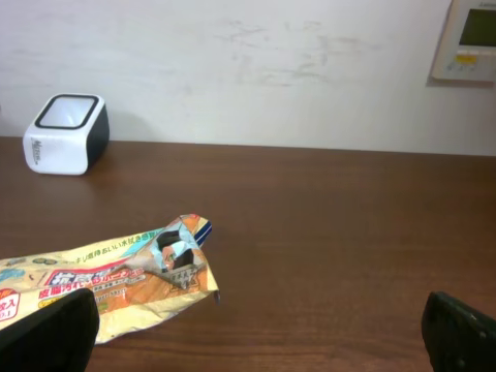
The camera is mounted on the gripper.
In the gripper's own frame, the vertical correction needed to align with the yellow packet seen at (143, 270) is 0.10 metres down.
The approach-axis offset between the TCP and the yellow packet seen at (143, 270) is 0.14 metres.
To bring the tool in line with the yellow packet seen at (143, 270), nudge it left.
